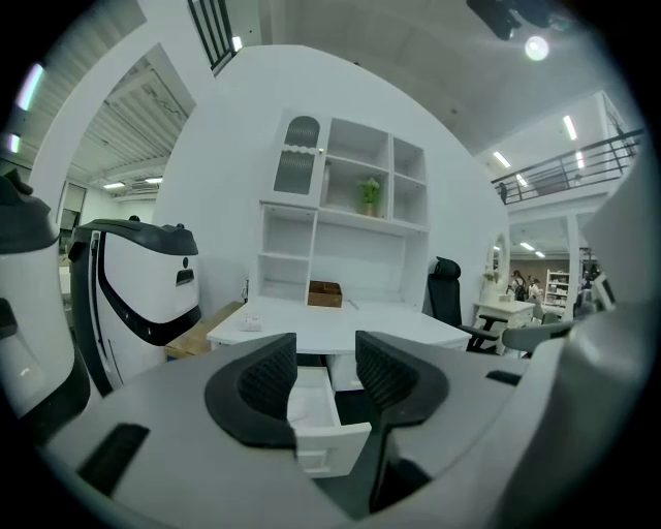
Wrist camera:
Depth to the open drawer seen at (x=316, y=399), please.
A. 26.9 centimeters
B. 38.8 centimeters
B
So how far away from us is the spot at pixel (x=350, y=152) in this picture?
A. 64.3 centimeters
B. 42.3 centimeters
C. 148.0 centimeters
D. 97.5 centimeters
D
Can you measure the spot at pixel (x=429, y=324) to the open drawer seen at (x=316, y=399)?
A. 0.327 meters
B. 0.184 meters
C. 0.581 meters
C
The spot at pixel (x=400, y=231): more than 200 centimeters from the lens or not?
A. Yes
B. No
B
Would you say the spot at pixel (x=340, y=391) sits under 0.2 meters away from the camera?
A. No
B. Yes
A
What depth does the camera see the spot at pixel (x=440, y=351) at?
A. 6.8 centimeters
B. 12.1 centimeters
A
